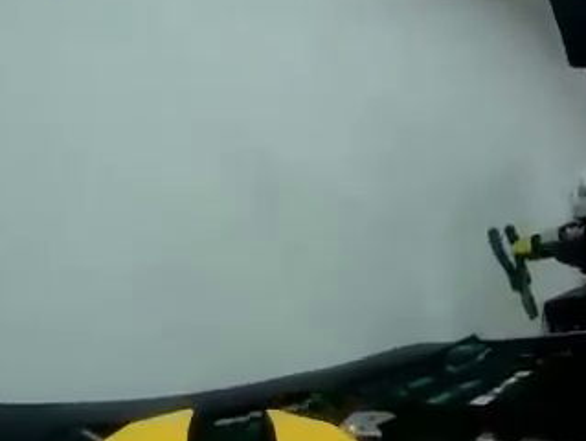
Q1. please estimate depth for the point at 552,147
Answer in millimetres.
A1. 1481 mm

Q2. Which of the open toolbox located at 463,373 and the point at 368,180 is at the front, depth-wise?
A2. the open toolbox located at 463,373

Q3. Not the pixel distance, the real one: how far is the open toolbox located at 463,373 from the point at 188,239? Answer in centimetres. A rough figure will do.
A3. 48 cm

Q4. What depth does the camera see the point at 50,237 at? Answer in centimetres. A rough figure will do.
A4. 53 cm

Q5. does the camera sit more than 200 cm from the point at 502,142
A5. no

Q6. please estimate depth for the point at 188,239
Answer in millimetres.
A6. 645 mm

